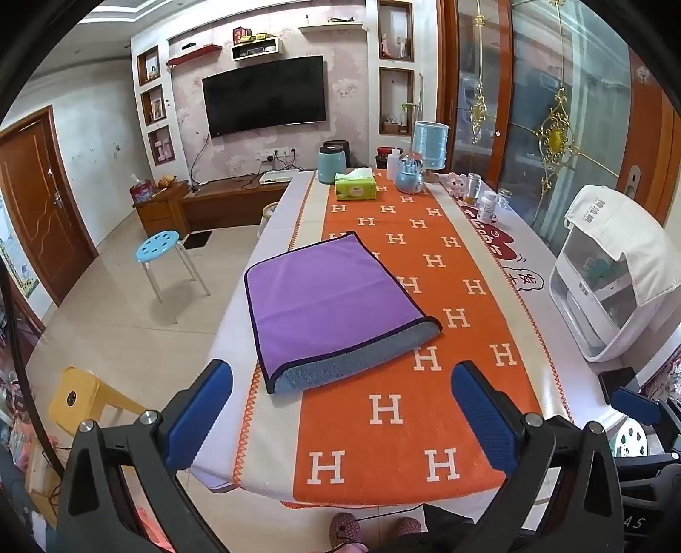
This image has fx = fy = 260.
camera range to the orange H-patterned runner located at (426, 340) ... 41.2 centimetres
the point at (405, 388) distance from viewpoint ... 36.0 centimetres
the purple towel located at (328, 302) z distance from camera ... 49.0 centimetres
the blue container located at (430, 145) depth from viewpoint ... 86.0 centimetres
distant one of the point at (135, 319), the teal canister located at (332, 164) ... the point at (135, 319)
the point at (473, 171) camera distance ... 126.6 centimetres
